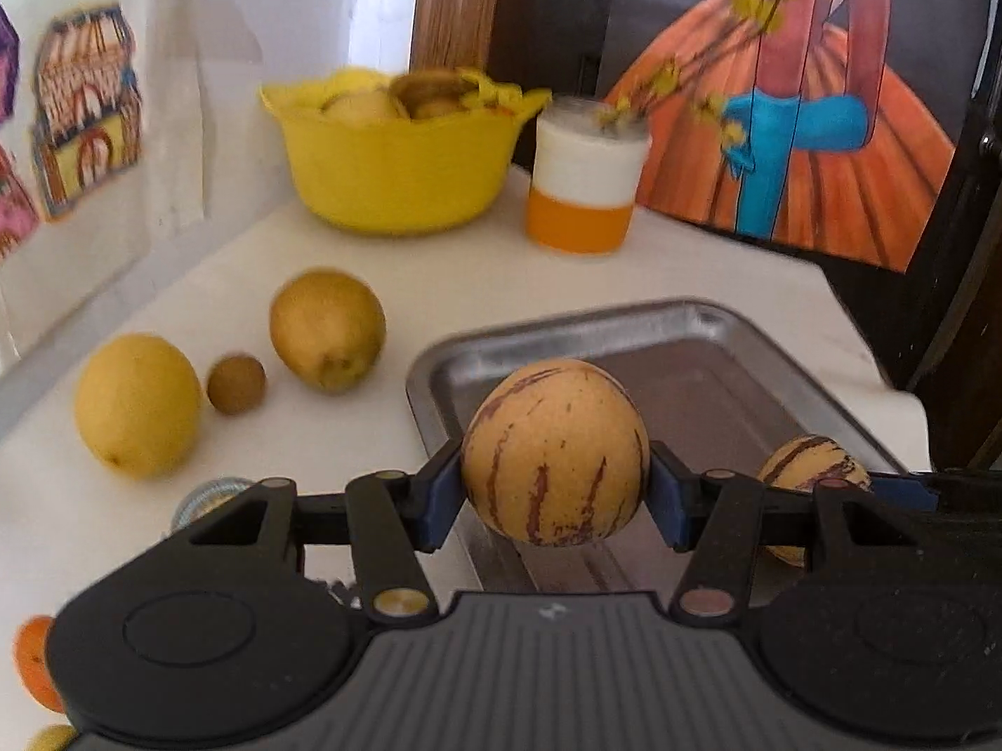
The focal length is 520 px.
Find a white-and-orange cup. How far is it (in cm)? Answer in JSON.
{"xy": [586, 166], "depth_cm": 32.6}
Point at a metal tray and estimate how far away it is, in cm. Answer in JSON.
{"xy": [711, 388], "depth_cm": 26.3}
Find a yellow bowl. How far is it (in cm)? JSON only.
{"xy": [392, 175], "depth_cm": 29.8}
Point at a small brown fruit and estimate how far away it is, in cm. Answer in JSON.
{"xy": [235, 384], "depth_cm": 19.1}
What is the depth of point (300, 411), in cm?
20.8
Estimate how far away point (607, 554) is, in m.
0.176
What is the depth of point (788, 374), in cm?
26.2
